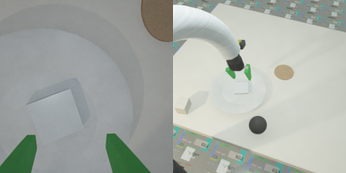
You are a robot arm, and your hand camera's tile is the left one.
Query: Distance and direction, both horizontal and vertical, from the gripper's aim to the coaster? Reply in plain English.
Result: 0.146 m right and 0.120 m up.
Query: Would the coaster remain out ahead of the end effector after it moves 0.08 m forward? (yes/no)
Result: Yes
